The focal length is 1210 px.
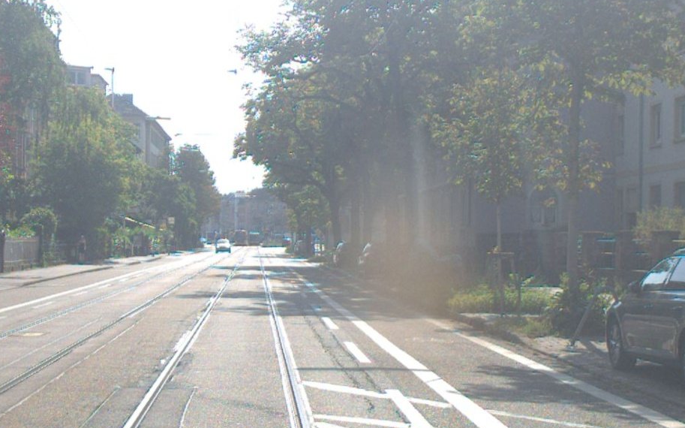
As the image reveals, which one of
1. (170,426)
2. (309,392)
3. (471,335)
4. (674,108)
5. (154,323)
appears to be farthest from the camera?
(674,108)

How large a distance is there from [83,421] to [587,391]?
5.79 metres

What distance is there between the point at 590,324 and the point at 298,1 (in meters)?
28.5

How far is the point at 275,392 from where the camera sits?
12.4 metres

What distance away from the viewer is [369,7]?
41.4 m

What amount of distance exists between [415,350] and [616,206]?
120 ft

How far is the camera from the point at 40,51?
5220cm

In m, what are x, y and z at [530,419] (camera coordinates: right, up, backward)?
(1.65, -1.73, -10.79)

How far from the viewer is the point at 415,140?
43977mm

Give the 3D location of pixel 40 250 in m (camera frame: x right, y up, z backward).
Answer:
(-15.09, -1.72, -59.80)

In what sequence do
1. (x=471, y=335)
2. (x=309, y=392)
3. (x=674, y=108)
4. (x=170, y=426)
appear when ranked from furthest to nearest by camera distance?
(x=674, y=108) → (x=471, y=335) → (x=309, y=392) → (x=170, y=426)

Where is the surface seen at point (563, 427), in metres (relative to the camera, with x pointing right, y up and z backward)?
(1.87, -1.73, -10.38)

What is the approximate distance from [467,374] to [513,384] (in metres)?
0.94

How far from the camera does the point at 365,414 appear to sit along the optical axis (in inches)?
434

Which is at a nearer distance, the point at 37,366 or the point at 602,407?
the point at 602,407

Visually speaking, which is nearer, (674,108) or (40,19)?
(674,108)

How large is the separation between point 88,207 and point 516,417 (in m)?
67.5

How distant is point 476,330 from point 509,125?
6.35 metres

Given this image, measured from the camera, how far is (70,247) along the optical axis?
72.5m

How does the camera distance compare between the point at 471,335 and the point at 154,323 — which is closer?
the point at 471,335

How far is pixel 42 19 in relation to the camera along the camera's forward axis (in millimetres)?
57479

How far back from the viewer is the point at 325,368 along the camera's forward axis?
14.9 metres

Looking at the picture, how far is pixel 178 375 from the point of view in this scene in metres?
13.8
